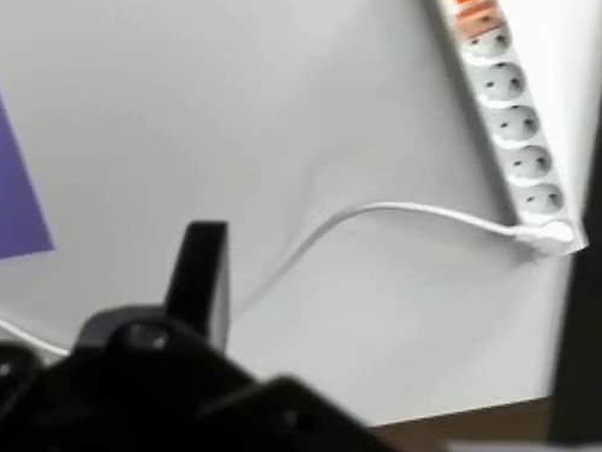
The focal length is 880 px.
### What is the distance between the camera and the white power strip at (508,116)?
roughly 73.0 cm

### How far is the point at (520,171) from me, looking through this camera?
roughly 76.3 cm

### Along the viewing direction, how far away is the point at (464,61)?
roughly 69.0 cm

### Give the 3D distance separating the point at (520,171) and the white power strip at (508,116).
roughly 5.8 cm

